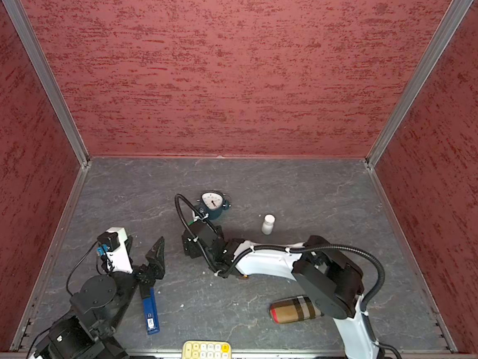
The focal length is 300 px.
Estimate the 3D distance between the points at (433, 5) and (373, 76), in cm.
22.4
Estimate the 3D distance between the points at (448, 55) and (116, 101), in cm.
104.7
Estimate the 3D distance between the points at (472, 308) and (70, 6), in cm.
134.6
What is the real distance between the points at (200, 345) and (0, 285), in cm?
55.1
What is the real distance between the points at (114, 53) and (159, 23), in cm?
17.8
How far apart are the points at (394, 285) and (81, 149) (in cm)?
121.3
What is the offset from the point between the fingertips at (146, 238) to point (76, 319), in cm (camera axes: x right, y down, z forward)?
-9.4, 12.3, -14.8
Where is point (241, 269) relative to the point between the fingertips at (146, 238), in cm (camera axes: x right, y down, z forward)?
21.8, 6.7, -2.1
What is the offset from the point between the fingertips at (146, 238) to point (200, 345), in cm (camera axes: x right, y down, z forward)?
12.1, 29.1, 8.4
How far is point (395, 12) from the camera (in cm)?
83.4
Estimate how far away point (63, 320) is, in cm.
54.4
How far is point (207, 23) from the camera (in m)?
0.851
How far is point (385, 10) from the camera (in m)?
0.828
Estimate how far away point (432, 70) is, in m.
0.933
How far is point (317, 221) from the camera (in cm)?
105.4
